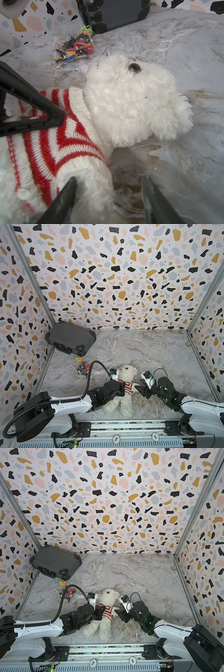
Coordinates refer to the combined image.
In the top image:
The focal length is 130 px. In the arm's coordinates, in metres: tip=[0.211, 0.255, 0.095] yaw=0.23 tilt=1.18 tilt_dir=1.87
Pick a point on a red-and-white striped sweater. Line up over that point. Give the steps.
Red-and-white striped sweater: at (57, 143)
Where the gripper would land: (109, 183)
Offset right in the image ≈ -0.050 m
Offset up in the image ≈ 0.033 m
Image right, in the arm's axes = (cos(yaw), sin(yaw)) = (cos(0.23), sin(0.23)) = (0.974, 0.228)
Image up, in the arm's axes = (-sin(yaw), cos(yaw)) = (-0.228, 0.974)
Move = offset right × image right + offset up × image up = -0.050 × (0.974, 0.228) + 0.033 × (-0.228, 0.974) = (-0.056, 0.021) m
New position = tip + move = (0.211, 0.255) + (-0.056, 0.021) = (0.155, 0.276) m
Length of the move = √((-0.056)² + 0.021²) = 0.060 m
Lined up before the move (within 0.02 m)? 0.060 ≥ 0.02, so no
